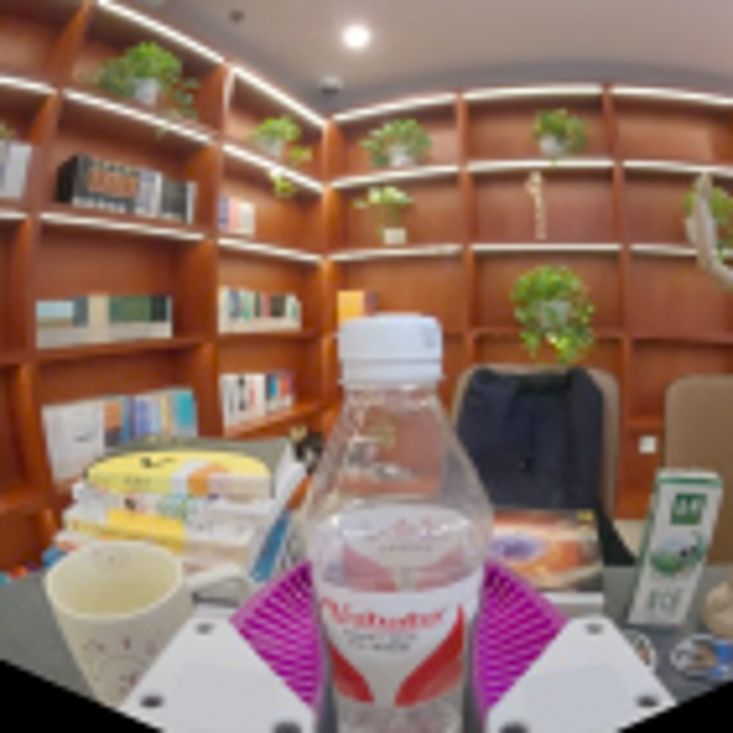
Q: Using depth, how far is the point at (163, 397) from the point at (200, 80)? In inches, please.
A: 57.5 inches
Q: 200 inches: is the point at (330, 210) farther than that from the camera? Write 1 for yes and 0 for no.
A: 0
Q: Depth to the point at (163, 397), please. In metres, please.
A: 1.677 metres
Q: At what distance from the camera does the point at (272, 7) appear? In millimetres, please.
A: 1529 millimetres
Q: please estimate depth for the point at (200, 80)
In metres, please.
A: 1.715 metres
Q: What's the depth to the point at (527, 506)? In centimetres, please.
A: 85.1 centimetres
